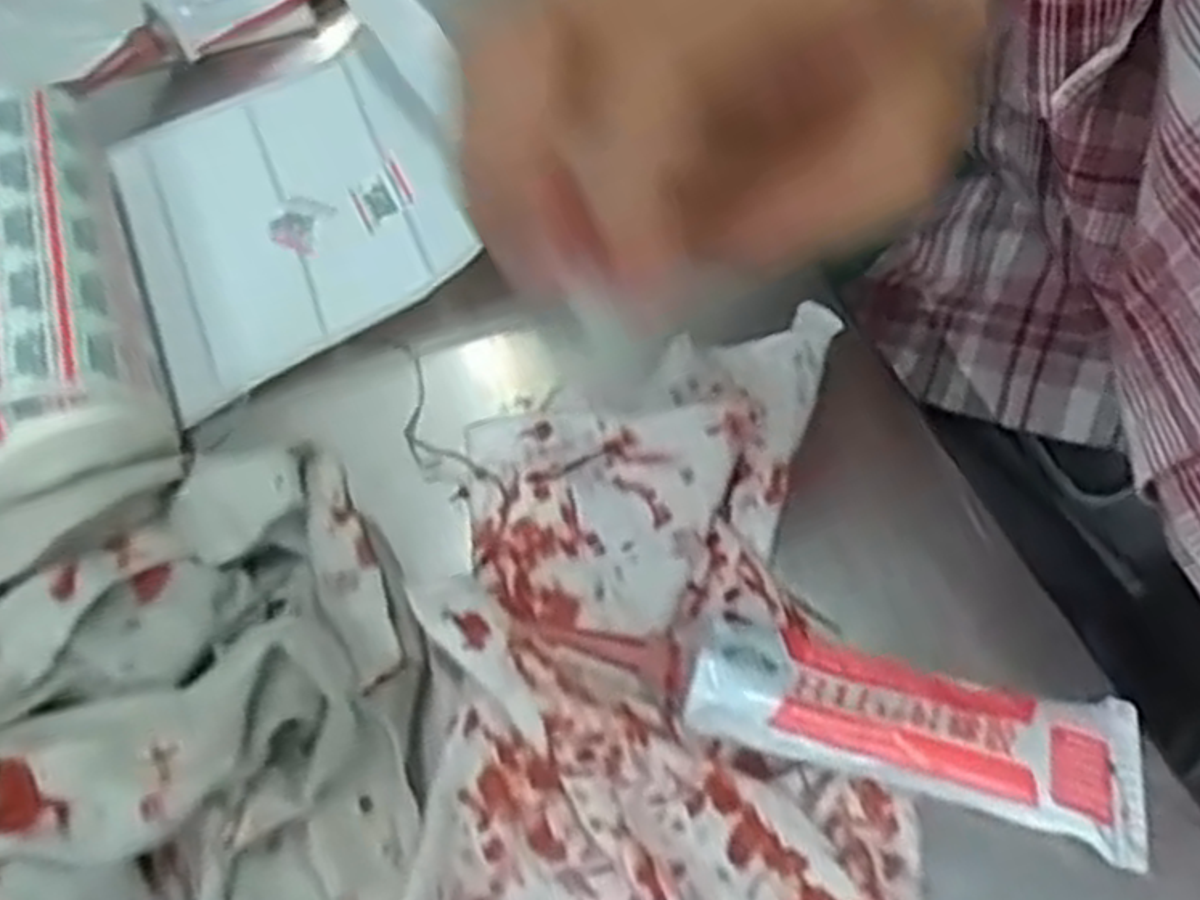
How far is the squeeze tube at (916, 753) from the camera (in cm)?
27.1
